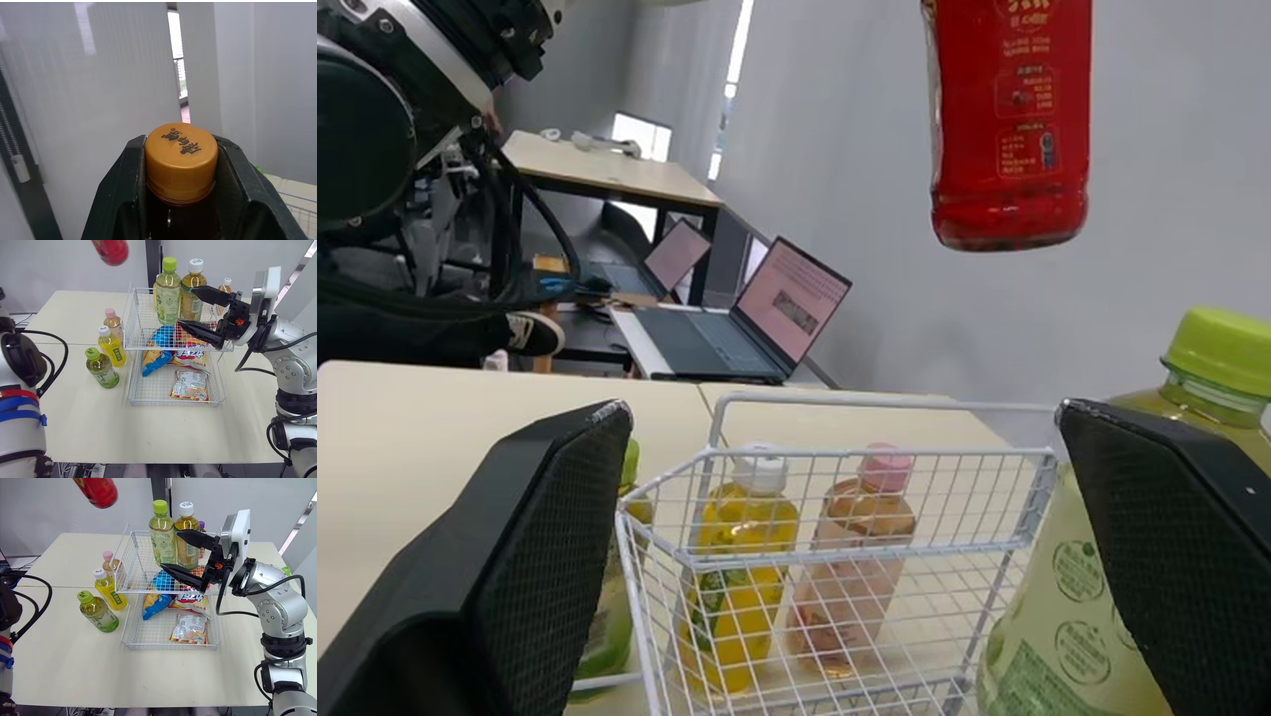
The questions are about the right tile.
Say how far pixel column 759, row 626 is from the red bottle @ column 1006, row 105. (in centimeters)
Roughly 30.2 centimeters.
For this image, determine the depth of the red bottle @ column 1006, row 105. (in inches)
Roughly 5.9 inches.
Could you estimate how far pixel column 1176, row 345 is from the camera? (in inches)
Roughly 6.6 inches.
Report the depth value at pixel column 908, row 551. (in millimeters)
Roughly 297 millimeters.
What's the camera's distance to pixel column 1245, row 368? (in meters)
Roughly 0.156 meters.
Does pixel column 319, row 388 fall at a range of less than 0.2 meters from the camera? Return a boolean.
False
